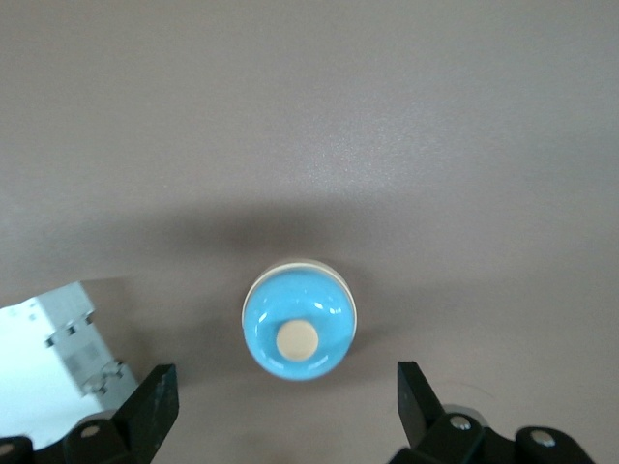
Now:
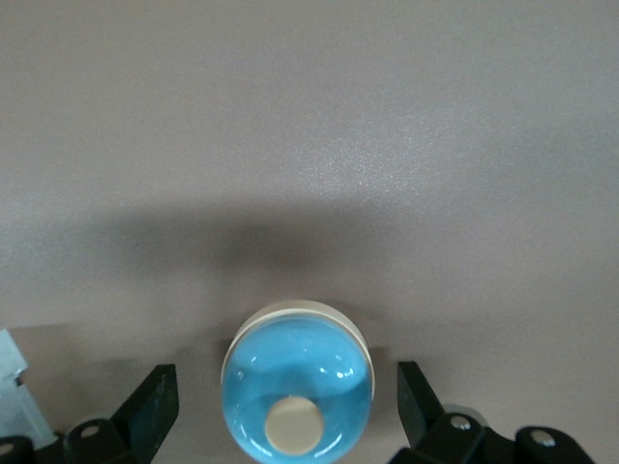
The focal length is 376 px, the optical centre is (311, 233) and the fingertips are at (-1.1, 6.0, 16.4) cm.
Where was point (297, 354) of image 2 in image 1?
[299, 295]
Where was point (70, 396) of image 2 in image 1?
[127, 331]
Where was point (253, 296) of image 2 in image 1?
[266, 256]
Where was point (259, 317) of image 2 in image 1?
[270, 270]
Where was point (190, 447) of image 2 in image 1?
[223, 369]
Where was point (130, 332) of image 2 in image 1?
[171, 282]
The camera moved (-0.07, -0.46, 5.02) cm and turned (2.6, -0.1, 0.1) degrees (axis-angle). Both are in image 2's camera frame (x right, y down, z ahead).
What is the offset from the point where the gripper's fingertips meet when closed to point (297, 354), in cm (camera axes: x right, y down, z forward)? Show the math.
Match in image 1: (299, 295)
Lens distortion: small
Without the rotation = (299, 295) rotated by (-2.6, 0.1, -0.1) degrees = (300, 313)
Shift in y = 313 - 354 = -41 px
Pixels from centre = 313 - 233 = 80 px
Depth = (focal length · move down - pixels from centre · move ahead) / shift = (376 · (-0.46) - 80 · 5.02) / (-41) = (-172.96 - 401.6) / (-41) = -574.56 / (-41) = 14.0 cm
Right of the camera = (x - centre x) · depth / focal length = (297 - 311) · 14.0 / 376 = -0.5 cm
Down from the camera = (y - centre y) · depth / focal length = (354 - 233) · 14.0 / 376 = 4.5 cm
Offset = (right, down, depth) - fingertips = (-0.5, 4.5, 14.0) - (-1.1, 6.0, 16.4) = (0.6, -1.5, -2.4) cm
Between the fingers? maybe
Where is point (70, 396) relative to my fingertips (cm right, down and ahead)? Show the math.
Match in image 1: (127, 331)
Lens distortion: small
Without the rotation = (127, 331) rotated by (-2.6, 0.1, -0.1) degrees = (126, 350)
Shift in x = 126 - 70 = 56 px
Pixels from centre = 126 - 311 = -185 px
Depth = (focal length · move right - pixels from centre · move ahead) / shift = (376 · (-0.07) - (-185) · 5.02) / 56 = (-26.32 - (-928.7)) / 56 = 902.38 / 56 = 16.1 cm
Right of the camera ≈ -10.5 cm
Down from the camera ≈ 7.1 cm
Offset = (right, down, depth) - fingertips = (-10.5, 7.1, 16.1) - (-1.1, 6.0, 16.4) = (-9.4, 1.1, -0.3) cm
Between the fingers? no
